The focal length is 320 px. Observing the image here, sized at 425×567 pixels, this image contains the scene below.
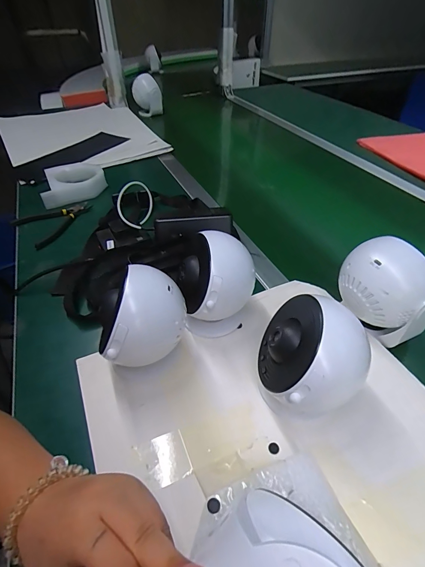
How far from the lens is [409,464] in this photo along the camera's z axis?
0.979 feet

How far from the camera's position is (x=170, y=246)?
50.2 cm

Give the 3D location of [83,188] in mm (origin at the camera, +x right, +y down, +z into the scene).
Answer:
(-276, -203, 684)

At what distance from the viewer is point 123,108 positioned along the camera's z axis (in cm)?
120.2

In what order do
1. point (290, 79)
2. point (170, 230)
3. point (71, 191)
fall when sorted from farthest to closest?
point (290, 79)
point (71, 191)
point (170, 230)

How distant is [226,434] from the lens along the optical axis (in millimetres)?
324

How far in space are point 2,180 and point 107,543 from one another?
0.836 m

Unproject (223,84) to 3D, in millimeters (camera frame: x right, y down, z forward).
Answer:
(48, -834, 1336)

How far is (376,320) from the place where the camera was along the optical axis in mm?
367

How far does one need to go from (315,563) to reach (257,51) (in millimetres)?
2442

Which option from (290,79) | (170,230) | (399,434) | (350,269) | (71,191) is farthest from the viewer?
(290,79)

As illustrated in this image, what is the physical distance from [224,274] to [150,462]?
199 millimetres

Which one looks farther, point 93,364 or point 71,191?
point 71,191

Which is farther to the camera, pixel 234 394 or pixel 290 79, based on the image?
pixel 290 79

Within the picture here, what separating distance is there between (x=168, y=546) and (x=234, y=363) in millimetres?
226

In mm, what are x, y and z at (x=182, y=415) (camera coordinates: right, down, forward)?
(-32, 141, 341)

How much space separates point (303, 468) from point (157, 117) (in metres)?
1.173

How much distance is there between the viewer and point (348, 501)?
0.915 ft

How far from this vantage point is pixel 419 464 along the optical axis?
0.299 meters

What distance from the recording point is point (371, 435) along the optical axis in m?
0.316

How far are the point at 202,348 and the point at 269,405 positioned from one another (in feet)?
0.346

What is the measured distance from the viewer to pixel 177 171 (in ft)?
2.929

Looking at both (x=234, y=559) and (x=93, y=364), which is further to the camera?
(x=93, y=364)
